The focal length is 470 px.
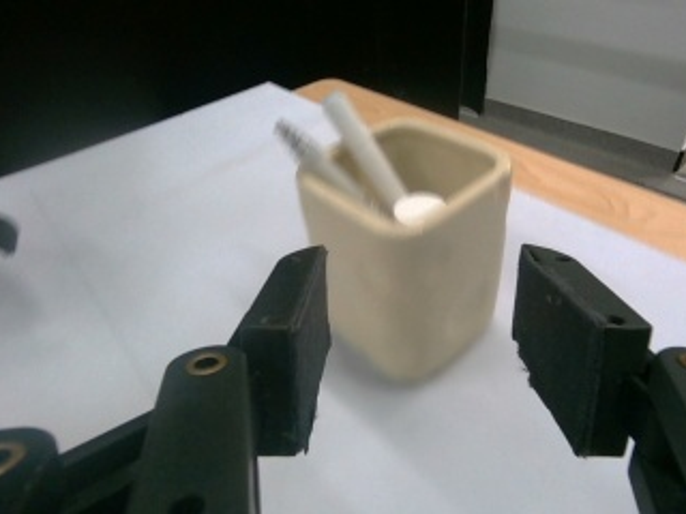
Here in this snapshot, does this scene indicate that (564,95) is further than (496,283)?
Yes

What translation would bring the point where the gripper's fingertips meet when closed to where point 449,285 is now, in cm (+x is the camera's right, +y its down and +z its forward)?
(3.0, 0.7, 9.4)

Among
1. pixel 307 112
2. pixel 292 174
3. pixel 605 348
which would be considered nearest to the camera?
pixel 605 348

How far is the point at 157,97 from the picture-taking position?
958 mm

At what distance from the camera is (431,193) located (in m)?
0.26

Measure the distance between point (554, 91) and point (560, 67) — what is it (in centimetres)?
8.9

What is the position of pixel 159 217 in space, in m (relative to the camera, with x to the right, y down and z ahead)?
(-0.152, -0.033, 0.404)

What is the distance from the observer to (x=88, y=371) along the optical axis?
0.29 meters

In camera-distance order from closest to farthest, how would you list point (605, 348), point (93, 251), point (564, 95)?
point (605, 348) < point (93, 251) < point (564, 95)

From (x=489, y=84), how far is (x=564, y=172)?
160.7cm

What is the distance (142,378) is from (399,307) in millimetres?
165

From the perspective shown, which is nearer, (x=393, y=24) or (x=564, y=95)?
(x=393, y=24)

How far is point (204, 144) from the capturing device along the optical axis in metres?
0.50

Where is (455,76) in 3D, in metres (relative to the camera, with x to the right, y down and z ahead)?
(0.337, -0.539, 1.359)

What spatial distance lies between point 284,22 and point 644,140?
1.21 metres

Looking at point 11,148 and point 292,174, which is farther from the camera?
point 11,148

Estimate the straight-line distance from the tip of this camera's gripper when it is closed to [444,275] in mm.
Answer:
92

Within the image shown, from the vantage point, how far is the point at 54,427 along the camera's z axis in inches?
10.20

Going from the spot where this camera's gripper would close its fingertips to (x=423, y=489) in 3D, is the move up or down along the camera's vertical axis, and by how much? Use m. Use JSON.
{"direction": "down", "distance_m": 0.098}

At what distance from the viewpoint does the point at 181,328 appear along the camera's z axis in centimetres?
30.3

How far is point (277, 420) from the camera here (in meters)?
0.08

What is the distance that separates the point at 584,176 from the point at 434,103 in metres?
1.11

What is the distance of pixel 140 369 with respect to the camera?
0.927 ft

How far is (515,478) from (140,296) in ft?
0.86

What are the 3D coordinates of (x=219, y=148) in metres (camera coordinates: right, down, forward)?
(-0.125, -0.112, 0.491)

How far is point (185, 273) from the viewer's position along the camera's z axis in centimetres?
34.5

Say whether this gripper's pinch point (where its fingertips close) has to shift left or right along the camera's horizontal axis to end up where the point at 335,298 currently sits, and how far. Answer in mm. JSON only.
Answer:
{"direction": "left", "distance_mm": 21}
